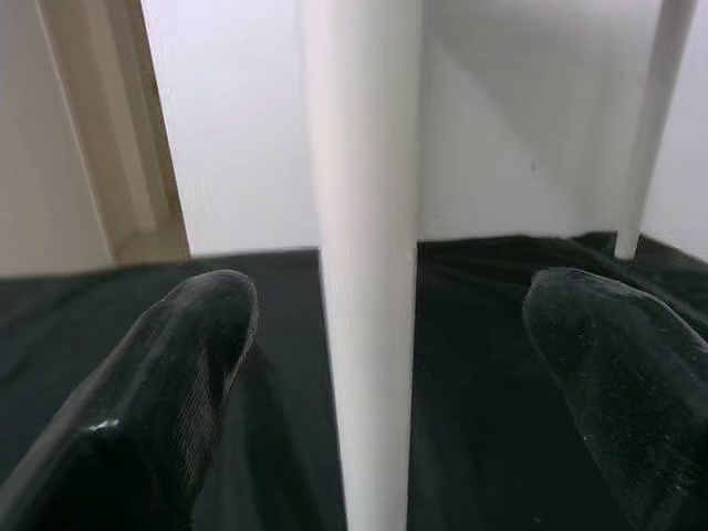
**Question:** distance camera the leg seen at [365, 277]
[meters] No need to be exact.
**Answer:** Around 0.15 m

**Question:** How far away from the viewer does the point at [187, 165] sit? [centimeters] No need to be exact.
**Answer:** Around 59 cm

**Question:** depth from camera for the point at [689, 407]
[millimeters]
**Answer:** Around 58 mm

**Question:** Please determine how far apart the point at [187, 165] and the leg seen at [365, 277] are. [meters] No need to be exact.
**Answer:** Around 0.52 m

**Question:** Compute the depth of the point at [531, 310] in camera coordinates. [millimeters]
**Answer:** Around 97 mm

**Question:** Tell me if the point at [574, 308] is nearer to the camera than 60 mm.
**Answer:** No

